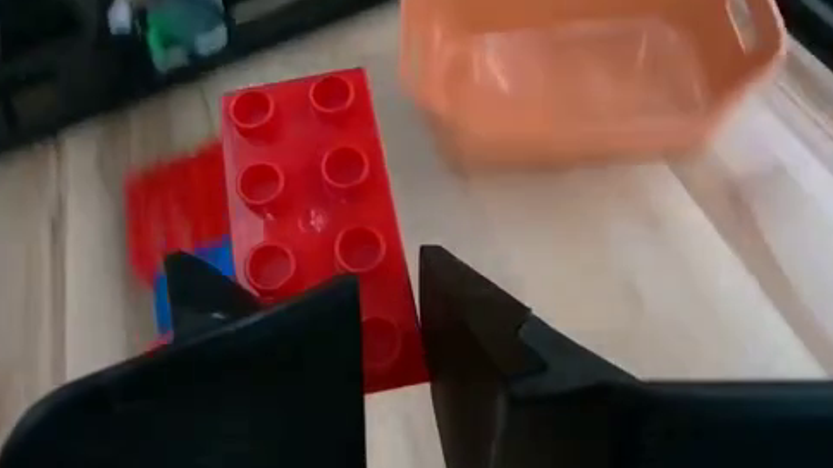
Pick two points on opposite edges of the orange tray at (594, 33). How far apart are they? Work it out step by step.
Real span ≈ 15.9 cm
Edge pixels: (402, 72), (780, 17)
Apparent span = √((780 − 402)² + (72 − 17)²) = 382 px
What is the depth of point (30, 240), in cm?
33.0
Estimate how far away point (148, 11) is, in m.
0.36
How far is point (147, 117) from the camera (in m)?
0.36
